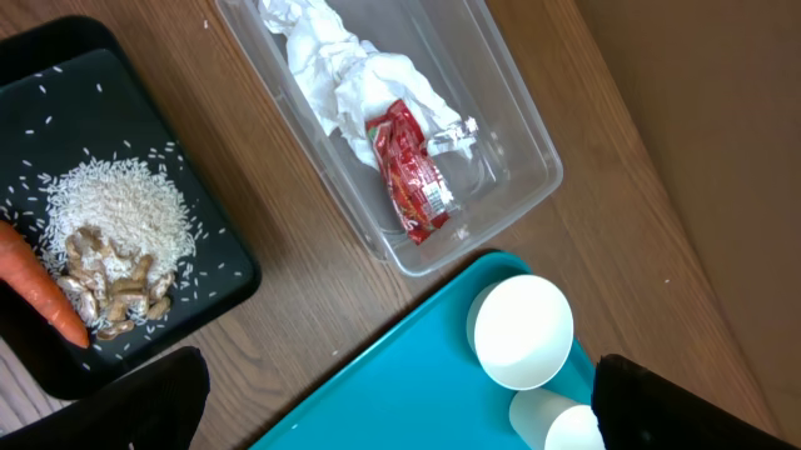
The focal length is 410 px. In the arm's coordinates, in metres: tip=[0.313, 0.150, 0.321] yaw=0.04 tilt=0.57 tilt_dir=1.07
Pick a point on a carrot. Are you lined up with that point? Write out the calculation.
Carrot: at (23, 273)
Where the gripper would land: (297, 267)
Error right in the picture: about -0.217 m
Error up in the picture: about -0.001 m
Picture right, in the arm's axes = (cos(yaw), sin(yaw)) = (cos(0.04), sin(0.04)) = (0.999, 0.040)
Picture up, in the arm's axes = (-sin(yaw), cos(yaw)) = (-0.040, 0.999)
Move = error right * picture right + error up * picture up = -0.217 * (0.999, 0.040) + (-0.001) * (-0.040, 0.999) = (-0.217, -0.010) m
Target = tip + move = (0.313, 0.150) + (-0.217, -0.010) = (0.096, 0.140) m
Distance to move = sqrt((-0.217)^2 + (-0.010)^2) = 0.217 m
Lined up (within 0.02 m)? 0.217 >= 0.02, so no
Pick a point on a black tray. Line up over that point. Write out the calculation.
Black tray: at (104, 116)
Where the gripper would land: (297, 267)
Error right in the picture: about -0.170 m
Error up in the picture: about 0.135 m
Picture right, in the arm's axes = (cos(yaw), sin(yaw)) = (cos(0.04), sin(0.04)) = (0.999, 0.040)
Picture up, in the arm's axes = (-sin(yaw), cos(yaw)) = (-0.040, 0.999)
Move = error right * picture right + error up * picture up = -0.170 * (0.999, 0.040) + 0.135 * (-0.040, 0.999) = (-0.175, 0.128) m
Target = tip + move = (0.313, 0.150) + (-0.175, 0.128) = (0.138, 0.278) m
Distance to move = sqrt((-0.175)^2 + 0.128^2) = 0.217 m
Already lined up (within 0.02 m)? 0.217 >= 0.02, so no
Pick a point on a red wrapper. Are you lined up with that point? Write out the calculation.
Red wrapper: at (421, 195)
Where the gripper would land: (297, 267)
Error right in the picture: about 0.118 m
Error up in the picture: about 0.073 m
Picture right, in the arm's axes = (cos(yaw), sin(yaw)) = (cos(0.04), sin(0.04)) = (0.999, 0.040)
Picture up, in the arm's axes = (-sin(yaw), cos(yaw)) = (-0.040, 0.999)
Move = error right * picture right + error up * picture up = 0.118 * (0.999, 0.040) + 0.073 * (-0.040, 0.999) = (0.115, 0.078) m
Target = tip + move = (0.313, 0.150) + (0.115, 0.078) = (0.428, 0.228) m
Distance to move = sqrt(0.115^2 + 0.078^2) = 0.139 m
Lined up (within 0.02 m)? 0.139 >= 0.02, so no
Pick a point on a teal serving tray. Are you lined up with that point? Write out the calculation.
Teal serving tray: at (413, 398)
Where the gripper would land: (297, 267)
Error right in the picture: about 0.123 m
Error up in the picture: about -0.143 m
Picture right, in the arm's axes = (cos(yaw), sin(yaw)) = (cos(0.04), sin(0.04)) = (0.999, 0.040)
Picture up, in the arm's axes = (-sin(yaw), cos(yaw)) = (-0.040, 0.999)
Move = error right * picture right + error up * picture up = 0.123 * (0.999, 0.040) + (-0.143) * (-0.040, 0.999) = (0.129, -0.138) m
Target = tip + move = (0.313, 0.150) + (0.129, -0.138) = (0.442, 0.012) m
Distance to move = sqrt(0.129^2 + (-0.138)^2) = 0.189 m
Lined up (within 0.02 m)? 0.189 >= 0.02, so no
